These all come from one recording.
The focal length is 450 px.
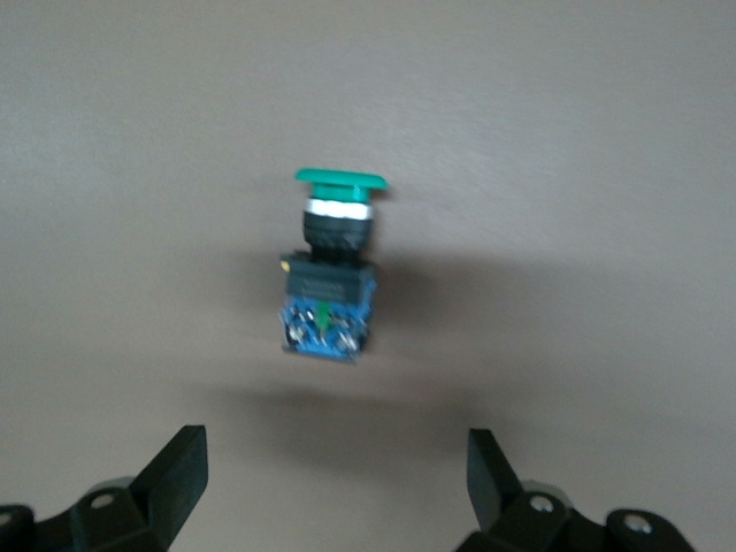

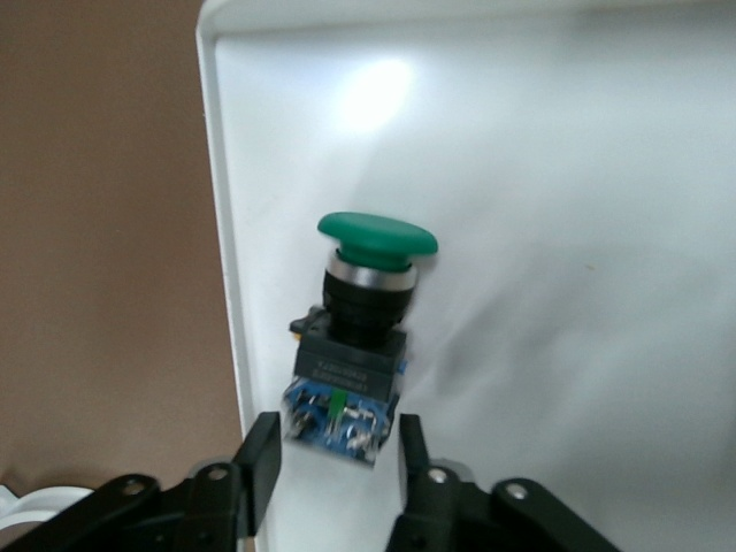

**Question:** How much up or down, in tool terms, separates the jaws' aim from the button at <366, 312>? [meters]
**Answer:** 0.050 metres up

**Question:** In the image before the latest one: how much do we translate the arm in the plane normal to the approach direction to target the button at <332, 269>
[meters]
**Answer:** 0.004 metres to the left, 0.061 metres up

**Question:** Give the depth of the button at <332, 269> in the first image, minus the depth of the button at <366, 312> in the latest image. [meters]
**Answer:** 0.036 metres

